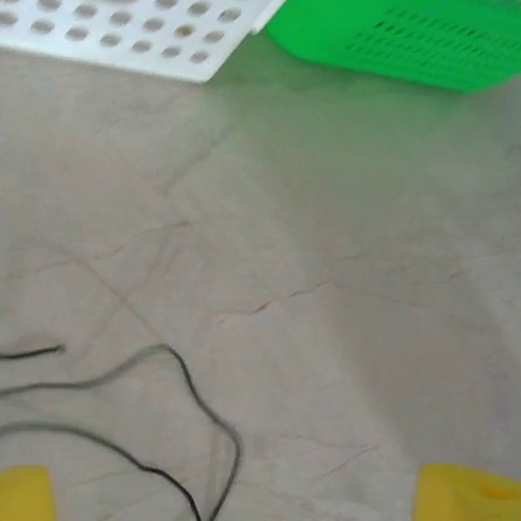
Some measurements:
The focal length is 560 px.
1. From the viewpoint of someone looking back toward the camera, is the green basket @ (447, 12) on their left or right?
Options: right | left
left
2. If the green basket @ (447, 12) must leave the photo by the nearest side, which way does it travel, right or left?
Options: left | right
right
